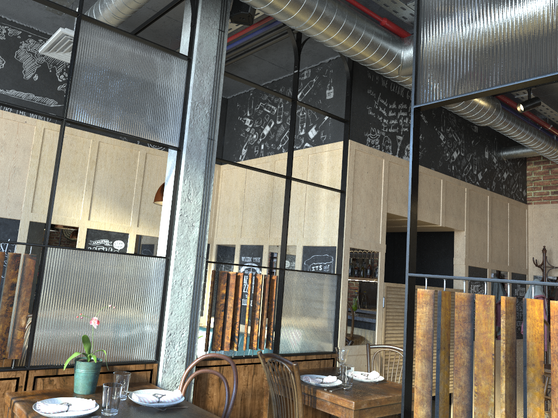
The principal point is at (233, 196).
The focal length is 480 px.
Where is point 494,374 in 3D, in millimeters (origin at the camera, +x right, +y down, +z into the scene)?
(844, 574, 1549)

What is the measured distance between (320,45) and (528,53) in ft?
8.47

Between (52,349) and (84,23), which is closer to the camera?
(52,349)

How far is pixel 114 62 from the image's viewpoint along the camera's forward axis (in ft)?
8.98

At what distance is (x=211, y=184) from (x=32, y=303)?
2.08 meters

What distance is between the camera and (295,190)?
436cm

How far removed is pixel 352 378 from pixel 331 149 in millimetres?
1870

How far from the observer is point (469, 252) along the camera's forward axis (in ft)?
16.6

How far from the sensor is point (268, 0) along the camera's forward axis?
272cm

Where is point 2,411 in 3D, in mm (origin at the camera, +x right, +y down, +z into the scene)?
(-1074, 1006, 2243)

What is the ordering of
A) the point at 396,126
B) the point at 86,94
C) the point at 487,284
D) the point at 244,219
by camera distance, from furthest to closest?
the point at 487,284
the point at 244,219
the point at 396,126
the point at 86,94

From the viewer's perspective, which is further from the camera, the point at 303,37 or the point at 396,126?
the point at 396,126

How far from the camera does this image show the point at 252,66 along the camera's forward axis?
460 cm

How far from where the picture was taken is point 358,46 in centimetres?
318

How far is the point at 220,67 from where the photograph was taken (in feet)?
10.2

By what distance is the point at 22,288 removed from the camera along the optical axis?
7.67ft

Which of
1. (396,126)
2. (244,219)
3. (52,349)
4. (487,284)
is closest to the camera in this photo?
(52,349)

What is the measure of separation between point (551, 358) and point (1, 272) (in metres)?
2.23

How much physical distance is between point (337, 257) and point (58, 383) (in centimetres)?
226

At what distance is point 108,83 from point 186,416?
5.86ft

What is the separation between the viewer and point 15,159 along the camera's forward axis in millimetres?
4013

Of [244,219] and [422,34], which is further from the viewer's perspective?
[244,219]

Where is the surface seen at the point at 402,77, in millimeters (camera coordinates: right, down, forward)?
(1244, -883, 3540)
